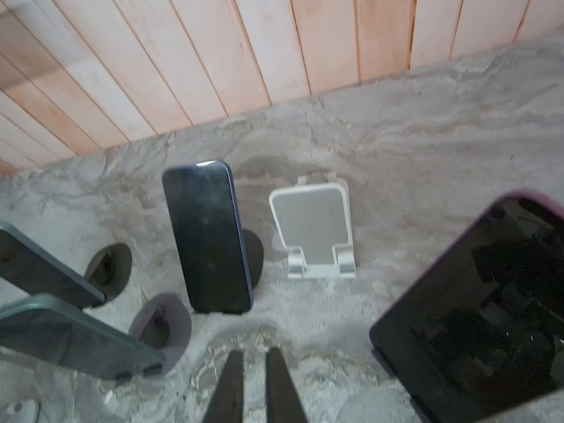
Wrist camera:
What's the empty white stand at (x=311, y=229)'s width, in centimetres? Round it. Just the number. 7
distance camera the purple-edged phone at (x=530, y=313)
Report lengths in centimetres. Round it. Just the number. 14
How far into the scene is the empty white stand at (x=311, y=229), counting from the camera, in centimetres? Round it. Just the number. 27
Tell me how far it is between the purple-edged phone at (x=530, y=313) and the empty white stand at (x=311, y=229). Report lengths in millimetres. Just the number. 155
